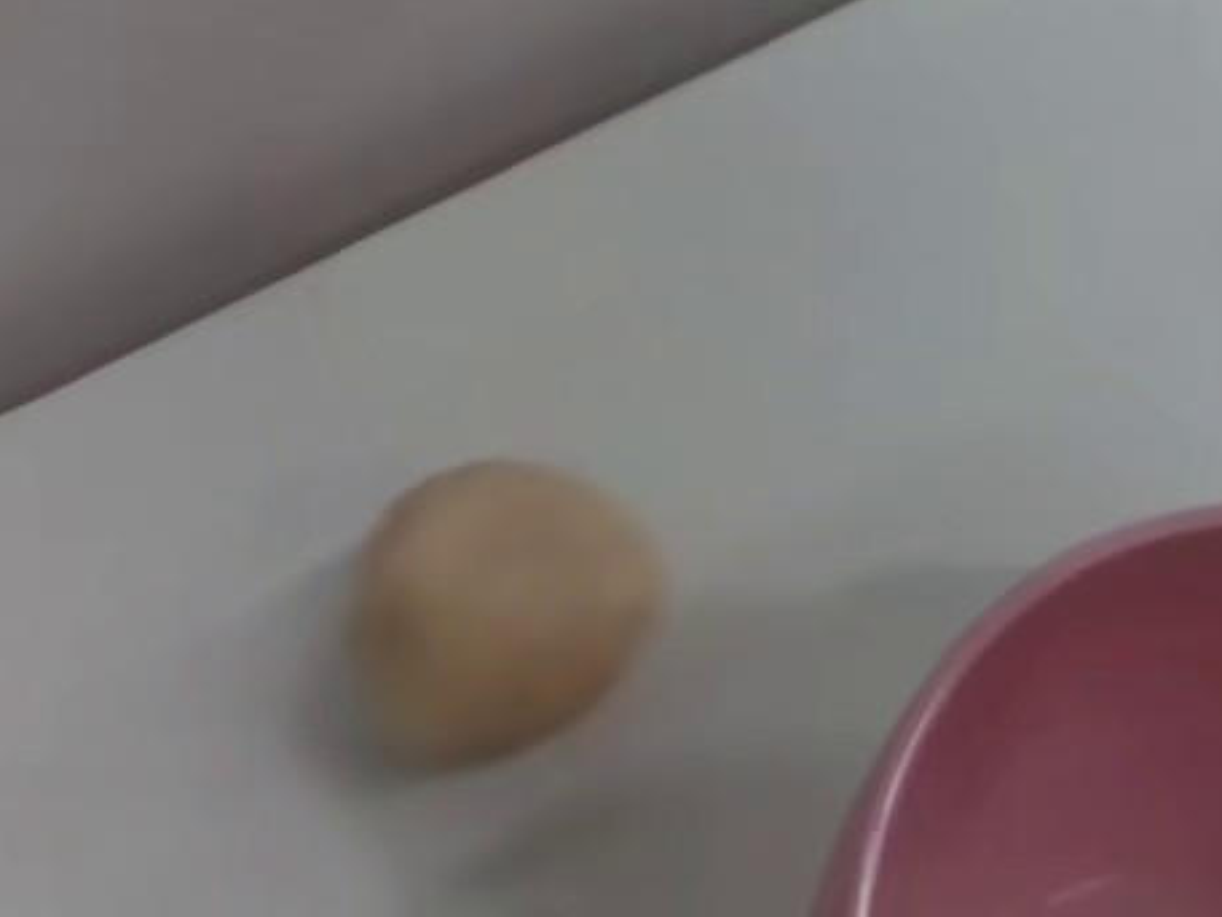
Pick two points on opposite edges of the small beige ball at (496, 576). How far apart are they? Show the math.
Physical size ≈ 5.4 cm
Opposite edges: (481, 465), (520, 752)
Size in the image = √((520 − 481)² + (752 − 465)²) = 290 px
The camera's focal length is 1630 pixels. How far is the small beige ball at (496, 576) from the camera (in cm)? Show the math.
Depth = focal length × physical size / size in the image = 1630 × 5.4 / 290 = 30.4 cm
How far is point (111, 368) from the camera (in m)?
0.388
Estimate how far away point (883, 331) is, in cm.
36.5
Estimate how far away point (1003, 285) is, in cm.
36.8
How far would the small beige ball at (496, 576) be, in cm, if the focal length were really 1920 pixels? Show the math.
Depth = focal length × physical size / size in the image = 1920 × 5.4 / 290 = 35.8 cm
